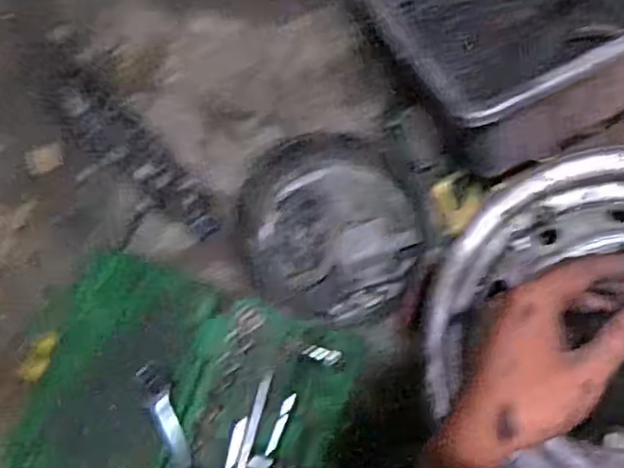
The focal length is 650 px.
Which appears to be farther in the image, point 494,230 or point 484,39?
point 484,39

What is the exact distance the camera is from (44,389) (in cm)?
68.5

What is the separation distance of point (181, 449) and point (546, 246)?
402 millimetres

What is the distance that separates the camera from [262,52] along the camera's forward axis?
2.633 feet

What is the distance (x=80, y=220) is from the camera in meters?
0.74

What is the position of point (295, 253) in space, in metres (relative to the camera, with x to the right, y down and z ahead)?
(-0.015, 0.024, 0.698)

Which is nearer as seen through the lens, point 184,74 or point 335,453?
point 335,453

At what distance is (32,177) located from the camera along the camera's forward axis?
0.75 meters

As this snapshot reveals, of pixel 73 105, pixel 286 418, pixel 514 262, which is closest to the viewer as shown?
pixel 514 262

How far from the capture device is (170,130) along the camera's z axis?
0.78 metres

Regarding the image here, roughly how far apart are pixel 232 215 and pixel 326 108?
16.2 centimetres

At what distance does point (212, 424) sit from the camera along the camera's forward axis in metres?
0.65

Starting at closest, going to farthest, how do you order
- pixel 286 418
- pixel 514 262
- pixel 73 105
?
pixel 514 262 < pixel 286 418 < pixel 73 105

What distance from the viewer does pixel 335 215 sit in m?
0.69

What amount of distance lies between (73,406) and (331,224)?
1.063ft

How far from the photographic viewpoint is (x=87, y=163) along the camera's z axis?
765 mm

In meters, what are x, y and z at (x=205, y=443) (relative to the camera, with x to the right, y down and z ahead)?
(-0.106, 0.212, 0.647)

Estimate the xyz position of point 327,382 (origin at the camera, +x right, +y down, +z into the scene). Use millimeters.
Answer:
(17, 155, 666)

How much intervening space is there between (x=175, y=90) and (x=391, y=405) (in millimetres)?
427

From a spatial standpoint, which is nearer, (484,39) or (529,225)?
(529,225)

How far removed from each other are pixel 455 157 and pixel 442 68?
0.287 ft

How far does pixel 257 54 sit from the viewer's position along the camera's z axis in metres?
0.80

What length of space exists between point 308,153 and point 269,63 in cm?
15.3
